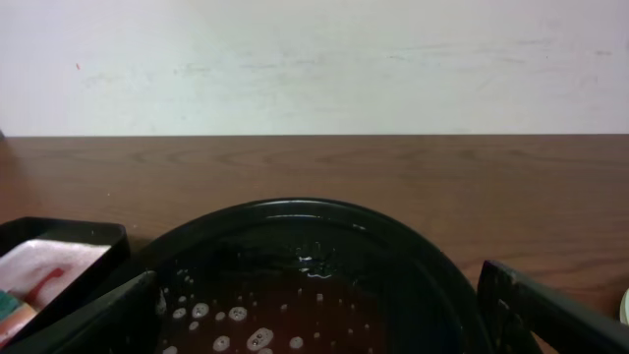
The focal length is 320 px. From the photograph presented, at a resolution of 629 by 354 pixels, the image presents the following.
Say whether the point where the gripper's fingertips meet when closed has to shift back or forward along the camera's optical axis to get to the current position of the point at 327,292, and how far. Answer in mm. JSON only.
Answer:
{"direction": "forward", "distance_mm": 203}

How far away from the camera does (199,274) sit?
330mm

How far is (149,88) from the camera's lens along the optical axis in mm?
659

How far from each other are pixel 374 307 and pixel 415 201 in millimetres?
185

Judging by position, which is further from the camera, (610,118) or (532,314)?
(610,118)

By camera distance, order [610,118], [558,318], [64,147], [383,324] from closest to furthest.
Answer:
[558,318] → [383,324] → [610,118] → [64,147]

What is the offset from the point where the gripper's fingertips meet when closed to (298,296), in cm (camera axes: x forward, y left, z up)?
(20.1, 1.2, -7.7)

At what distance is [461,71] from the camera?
1.786 ft

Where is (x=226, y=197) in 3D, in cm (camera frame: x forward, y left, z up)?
(47.1, 12.6, -3.2)

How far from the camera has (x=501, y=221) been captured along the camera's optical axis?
37.2cm

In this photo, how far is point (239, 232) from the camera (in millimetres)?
383

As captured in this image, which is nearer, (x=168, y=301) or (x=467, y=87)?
(x=168, y=301)

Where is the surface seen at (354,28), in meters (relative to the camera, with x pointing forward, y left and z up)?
(0.534, -0.072, 0.248)

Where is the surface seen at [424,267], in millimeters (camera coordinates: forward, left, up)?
(306, -108, -89)

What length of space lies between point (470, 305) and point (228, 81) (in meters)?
0.544

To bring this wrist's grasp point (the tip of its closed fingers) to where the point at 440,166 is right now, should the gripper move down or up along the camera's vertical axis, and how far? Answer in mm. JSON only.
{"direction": "up", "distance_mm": 49}

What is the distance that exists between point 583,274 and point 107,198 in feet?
2.014

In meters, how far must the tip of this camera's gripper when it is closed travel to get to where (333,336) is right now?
0.191

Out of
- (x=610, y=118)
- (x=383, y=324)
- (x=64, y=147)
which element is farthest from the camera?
(x=64, y=147)

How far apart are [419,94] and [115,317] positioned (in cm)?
58.5

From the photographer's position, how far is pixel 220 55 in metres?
0.595

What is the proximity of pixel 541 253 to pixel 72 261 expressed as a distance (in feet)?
1.686

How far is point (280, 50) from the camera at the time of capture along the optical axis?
57.1cm

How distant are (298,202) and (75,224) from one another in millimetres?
272

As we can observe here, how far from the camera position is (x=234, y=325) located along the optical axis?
27.5 cm

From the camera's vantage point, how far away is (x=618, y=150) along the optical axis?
0.491 m

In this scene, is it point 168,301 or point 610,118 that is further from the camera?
point 610,118
